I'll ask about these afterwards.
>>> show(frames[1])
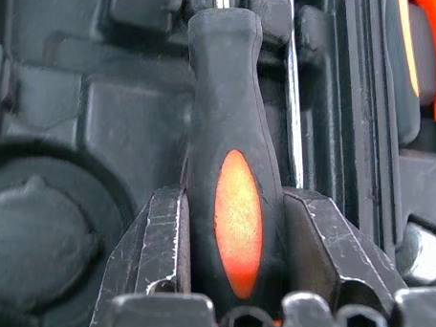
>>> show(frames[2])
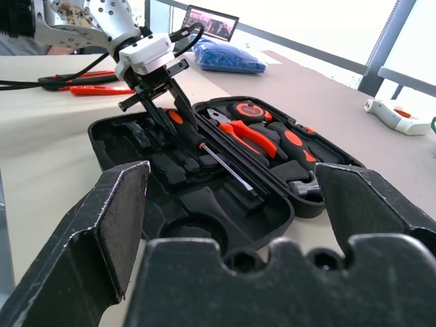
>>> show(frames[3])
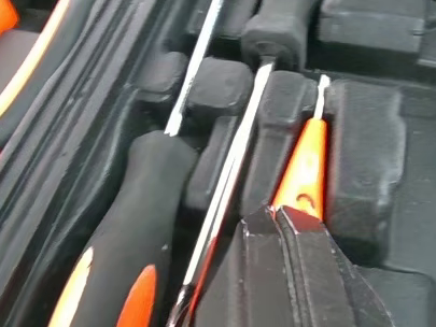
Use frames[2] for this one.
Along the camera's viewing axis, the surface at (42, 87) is 44 centimeters out.
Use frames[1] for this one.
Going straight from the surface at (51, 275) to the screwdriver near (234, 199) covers 5 centimeters.
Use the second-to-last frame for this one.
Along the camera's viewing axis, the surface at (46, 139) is 34 centimeters out.
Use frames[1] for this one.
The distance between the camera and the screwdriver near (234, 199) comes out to 8 centimeters.
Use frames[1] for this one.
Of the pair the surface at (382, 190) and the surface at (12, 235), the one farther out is the surface at (382, 190).
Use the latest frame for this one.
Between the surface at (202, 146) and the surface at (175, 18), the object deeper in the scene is the surface at (175, 18).
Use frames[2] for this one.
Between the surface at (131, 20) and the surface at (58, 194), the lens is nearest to the surface at (58, 194).
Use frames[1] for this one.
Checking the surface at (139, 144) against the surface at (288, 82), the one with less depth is the surface at (139, 144).
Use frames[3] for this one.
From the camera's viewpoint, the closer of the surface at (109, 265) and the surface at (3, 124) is the surface at (109, 265).
